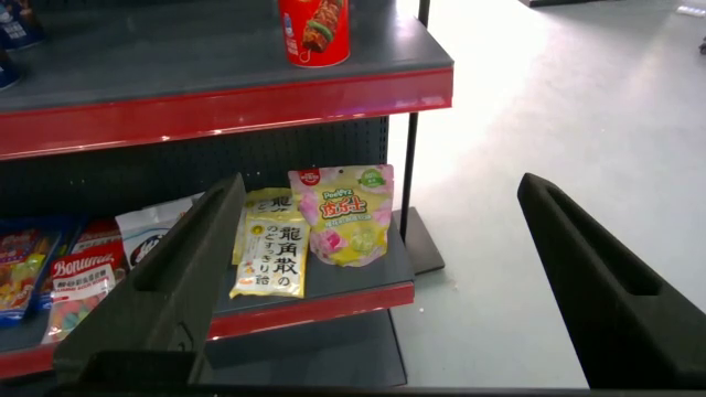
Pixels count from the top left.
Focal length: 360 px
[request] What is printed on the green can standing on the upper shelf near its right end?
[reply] The can is red, with skewered food pictured.
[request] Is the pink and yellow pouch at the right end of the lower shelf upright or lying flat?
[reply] The pink and yellow pouch is upright.
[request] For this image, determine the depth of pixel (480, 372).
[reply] 110.9 cm
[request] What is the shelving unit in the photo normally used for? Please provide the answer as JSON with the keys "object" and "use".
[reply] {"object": "shelving unit", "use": "storing and displaying goods"}
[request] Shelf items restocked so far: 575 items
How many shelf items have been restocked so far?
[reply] So far, 575 items have been restocked.
